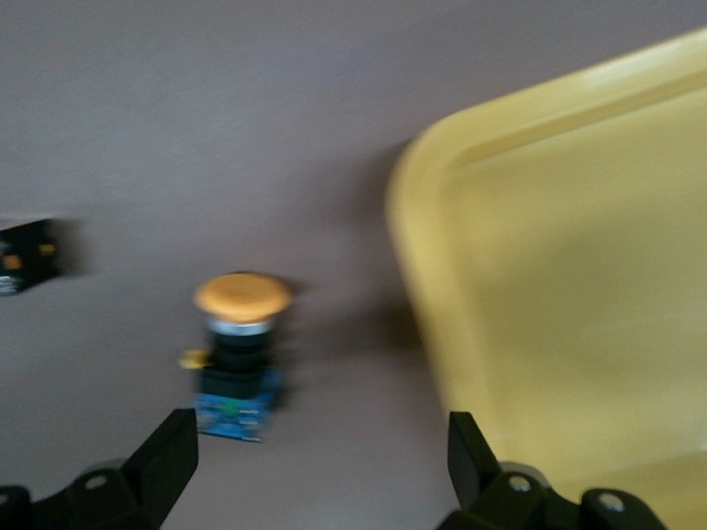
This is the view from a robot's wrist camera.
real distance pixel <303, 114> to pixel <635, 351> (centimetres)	20.8
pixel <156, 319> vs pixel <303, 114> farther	pixel <156, 319>
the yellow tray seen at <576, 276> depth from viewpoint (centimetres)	21.2
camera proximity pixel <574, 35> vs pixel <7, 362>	pixel <574, 35>
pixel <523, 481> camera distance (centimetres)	10.4
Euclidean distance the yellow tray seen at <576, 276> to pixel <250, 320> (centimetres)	16.0
